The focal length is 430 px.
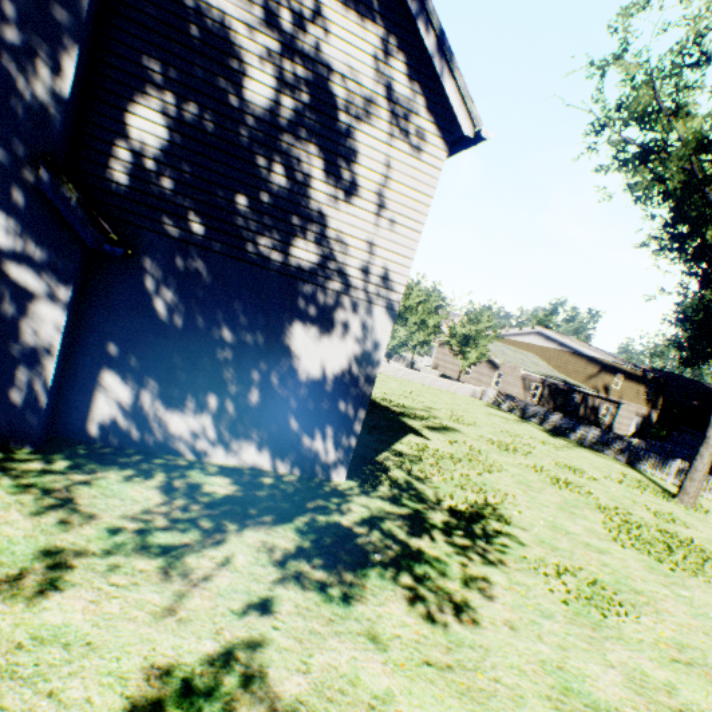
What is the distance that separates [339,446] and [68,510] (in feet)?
15.0

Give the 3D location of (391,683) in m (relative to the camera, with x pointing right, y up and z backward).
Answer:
(0.33, -3.05, -3.89)

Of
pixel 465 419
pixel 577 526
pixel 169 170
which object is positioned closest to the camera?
pixel 169 170

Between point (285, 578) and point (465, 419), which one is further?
point (465, 419)

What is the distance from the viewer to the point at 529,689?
4362 millimetres

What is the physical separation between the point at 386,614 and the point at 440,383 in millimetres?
30538

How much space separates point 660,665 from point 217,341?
307 inches

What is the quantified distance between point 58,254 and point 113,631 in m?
4.74

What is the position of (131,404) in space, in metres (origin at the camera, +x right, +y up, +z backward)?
(-3.69, -0.81, -6.92)

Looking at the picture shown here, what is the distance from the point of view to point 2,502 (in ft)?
15.4

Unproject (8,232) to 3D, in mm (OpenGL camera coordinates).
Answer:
(-4521, 1600, -5524)

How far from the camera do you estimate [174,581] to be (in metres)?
4.31

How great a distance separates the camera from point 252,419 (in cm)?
764

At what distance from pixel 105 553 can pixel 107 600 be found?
715 millimetres

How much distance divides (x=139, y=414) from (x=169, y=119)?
15.0 feet

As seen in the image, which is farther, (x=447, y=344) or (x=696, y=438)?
(x=696, y=438)

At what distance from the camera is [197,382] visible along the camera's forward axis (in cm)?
721

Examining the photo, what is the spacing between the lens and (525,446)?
63.8ft

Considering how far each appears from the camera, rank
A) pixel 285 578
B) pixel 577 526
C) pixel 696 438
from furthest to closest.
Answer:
pixel 696 438 → pixel 577 526 → pixel 285 578

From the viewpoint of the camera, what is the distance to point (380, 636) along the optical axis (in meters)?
4.46

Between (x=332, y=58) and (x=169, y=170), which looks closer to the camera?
(x=169, y=170)

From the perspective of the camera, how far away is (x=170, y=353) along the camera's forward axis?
699 cm

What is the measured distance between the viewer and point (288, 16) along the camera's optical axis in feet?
22.2
